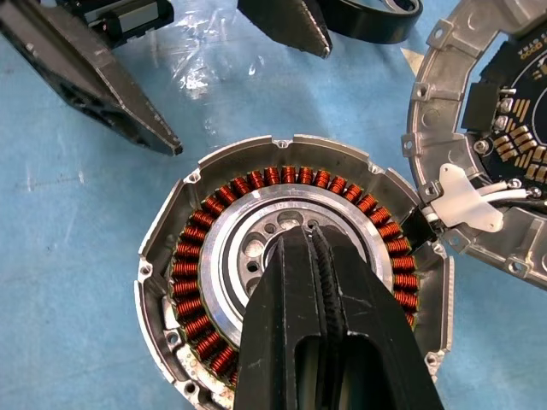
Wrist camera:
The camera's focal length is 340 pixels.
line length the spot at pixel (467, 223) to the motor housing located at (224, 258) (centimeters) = 8
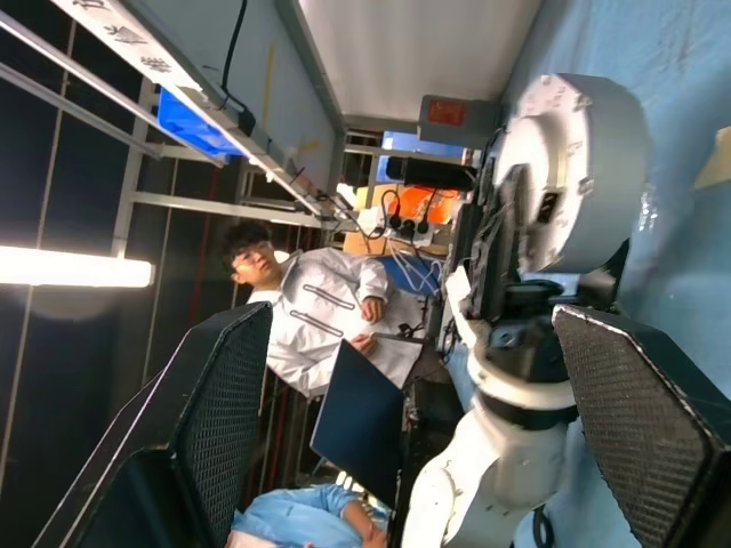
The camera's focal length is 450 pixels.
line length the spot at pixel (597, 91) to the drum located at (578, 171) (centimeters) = 3
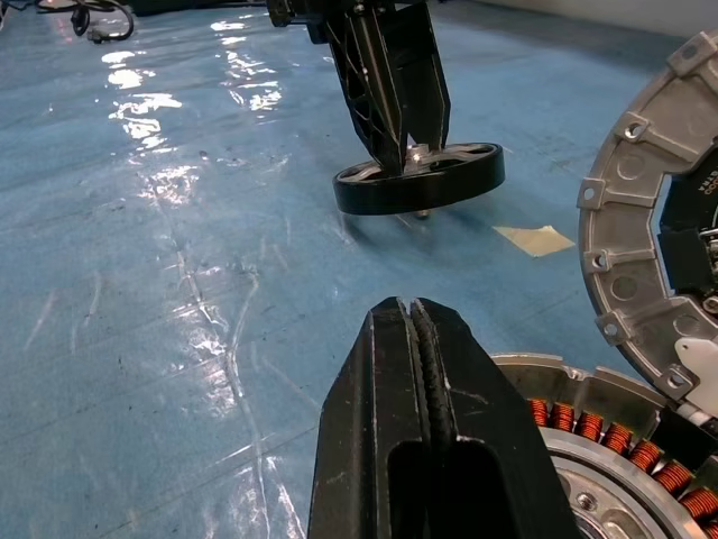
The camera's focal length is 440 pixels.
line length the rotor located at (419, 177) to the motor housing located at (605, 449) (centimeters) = 13
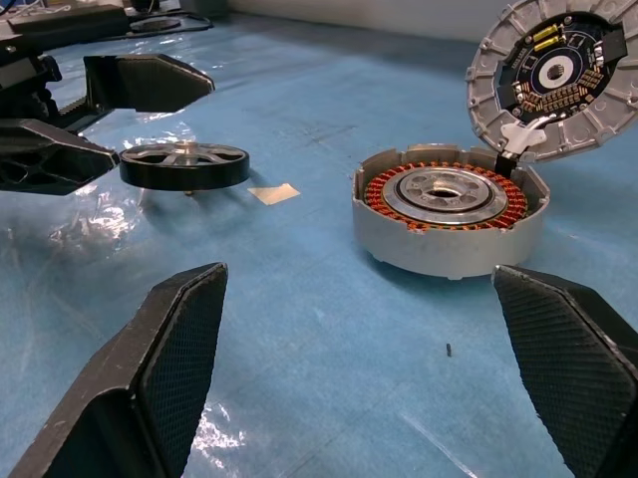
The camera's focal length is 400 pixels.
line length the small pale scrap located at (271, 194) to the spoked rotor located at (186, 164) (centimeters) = 6
